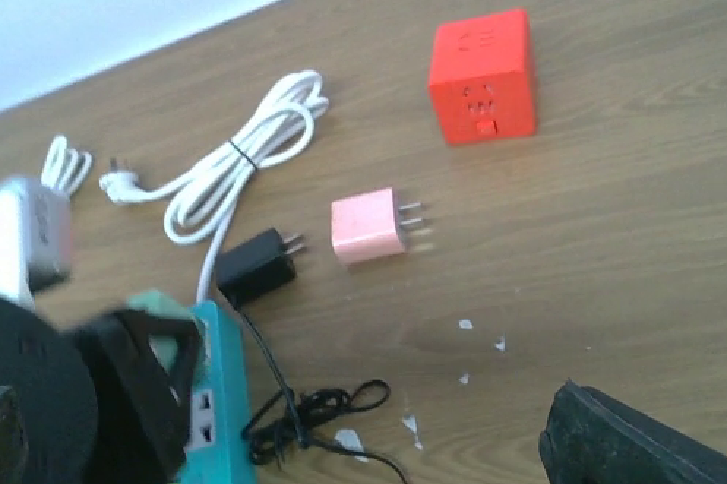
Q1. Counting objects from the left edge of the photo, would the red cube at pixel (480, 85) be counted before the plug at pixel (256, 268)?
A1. No

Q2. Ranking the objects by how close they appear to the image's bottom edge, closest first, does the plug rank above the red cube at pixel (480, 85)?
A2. Yes

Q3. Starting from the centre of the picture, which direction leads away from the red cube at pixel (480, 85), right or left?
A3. Left

